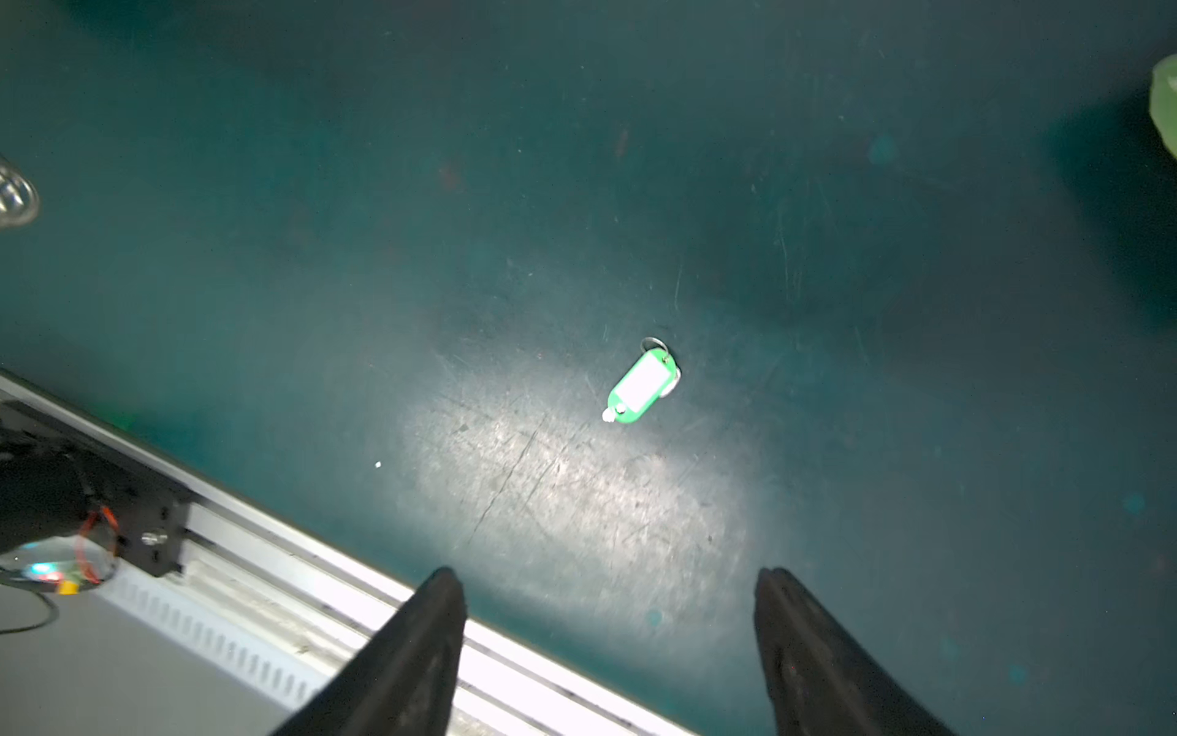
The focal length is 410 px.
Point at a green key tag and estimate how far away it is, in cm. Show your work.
Position in the image: (651, 379)
Edge pixels: (621, 422), (668, 350)
Size in pixels = sqrt((668 - 621)^2 + (422 - 350)^2) = 86 px
Physical size ≈ 5.0 cm
Distance from the camera = focal length * physical size / size in pixels = 410 * 5.0 / 86 = 23.8 cm
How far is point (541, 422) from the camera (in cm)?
26.6
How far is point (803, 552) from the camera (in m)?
0.24
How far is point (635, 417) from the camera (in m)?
0.25
